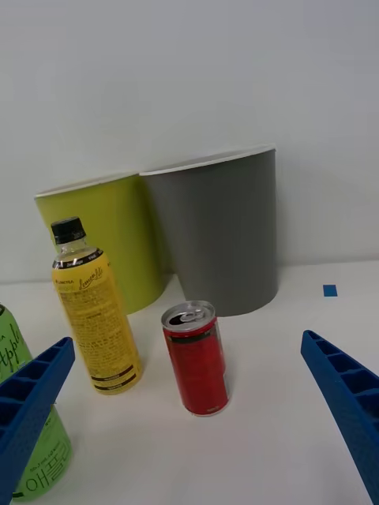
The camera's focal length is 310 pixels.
In camera coordinates, the red can at (197, 357) has a depth of 279mm.
End to end, the red can at (197, 357) spans about 113mm.
For the red can at (197, 357), the width is 50mm.
